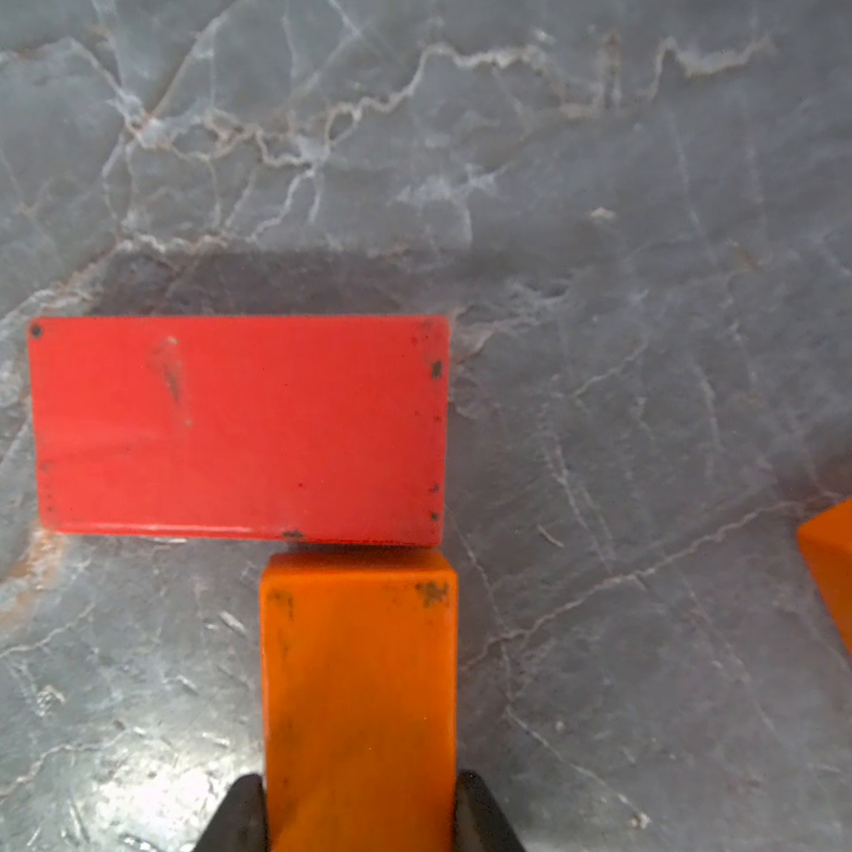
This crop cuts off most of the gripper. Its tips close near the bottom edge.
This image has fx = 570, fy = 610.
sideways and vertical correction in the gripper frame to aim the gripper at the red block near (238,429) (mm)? Left 19mm and up 58mm.
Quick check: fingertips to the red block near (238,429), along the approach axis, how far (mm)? 16mm.
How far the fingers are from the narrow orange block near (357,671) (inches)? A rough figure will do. 1in.
